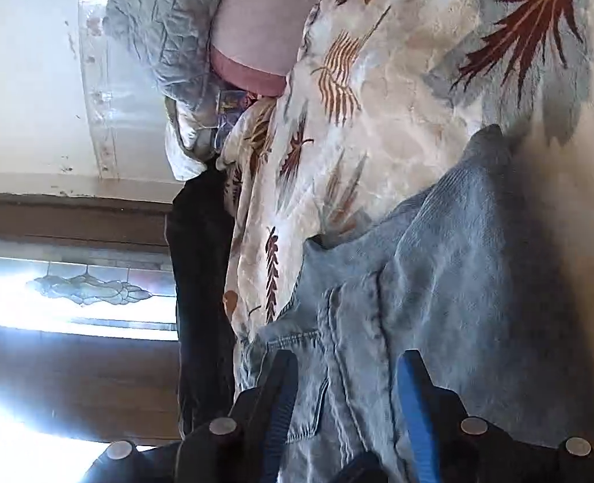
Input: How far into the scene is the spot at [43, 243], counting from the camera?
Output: ~1238 mm.
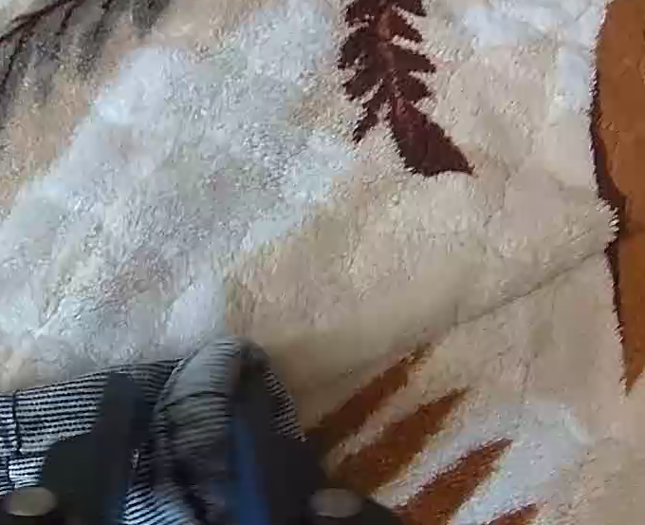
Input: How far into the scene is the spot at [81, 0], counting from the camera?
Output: ~164 mm.
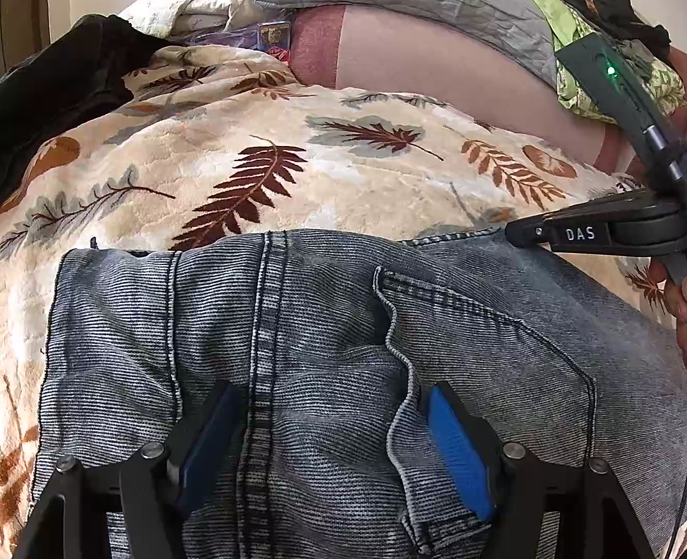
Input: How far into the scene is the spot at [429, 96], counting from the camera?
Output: ~508 mm.
